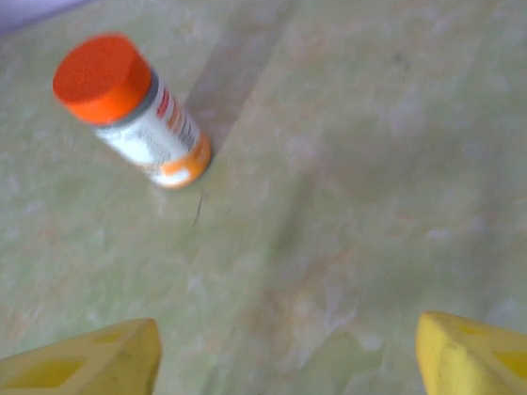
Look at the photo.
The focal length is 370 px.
estimated width of the orange-capped bottle: 49 millimetres.
physical length of the orange-capped bottle: 112 millimetres.
